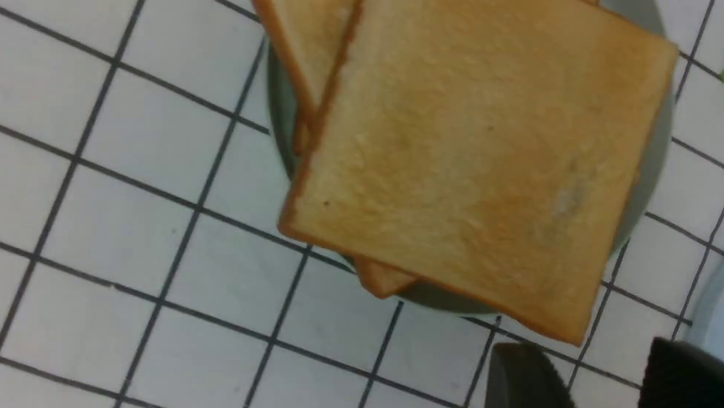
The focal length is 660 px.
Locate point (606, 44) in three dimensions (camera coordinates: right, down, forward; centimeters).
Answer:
(8.6, -5.6, 24.1)

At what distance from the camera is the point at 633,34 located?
0.802 ft

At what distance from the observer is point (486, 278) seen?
0.751ft

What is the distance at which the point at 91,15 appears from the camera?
0.819ft

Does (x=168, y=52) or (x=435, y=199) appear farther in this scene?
(x=168, y=52)

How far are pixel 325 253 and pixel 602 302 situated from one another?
0.143 m

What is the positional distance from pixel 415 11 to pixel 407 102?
29mm

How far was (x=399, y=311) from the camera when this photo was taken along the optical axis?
0.294 meters

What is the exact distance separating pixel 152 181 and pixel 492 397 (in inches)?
7.26

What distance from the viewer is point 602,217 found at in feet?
0.798

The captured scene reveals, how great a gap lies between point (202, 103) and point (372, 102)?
84mm

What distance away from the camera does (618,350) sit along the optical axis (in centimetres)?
33.3

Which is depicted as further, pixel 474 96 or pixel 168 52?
pixel 168 52

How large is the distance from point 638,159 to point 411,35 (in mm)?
97

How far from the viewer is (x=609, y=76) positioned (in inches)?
9.53

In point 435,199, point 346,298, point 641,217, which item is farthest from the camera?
point 641,217

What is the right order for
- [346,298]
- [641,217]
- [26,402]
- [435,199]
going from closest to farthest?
[435,199] → [26,402] → [346,298] → [641,217]

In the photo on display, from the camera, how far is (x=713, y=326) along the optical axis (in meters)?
0.343

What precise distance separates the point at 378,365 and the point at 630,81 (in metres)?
0.152

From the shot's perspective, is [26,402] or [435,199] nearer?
[435,199]

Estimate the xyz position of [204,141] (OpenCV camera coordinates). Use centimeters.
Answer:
(-6.3, -2.5, 26.4)

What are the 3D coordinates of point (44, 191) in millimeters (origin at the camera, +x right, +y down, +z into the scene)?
(-118, -5, 245)

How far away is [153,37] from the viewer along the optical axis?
0.257m
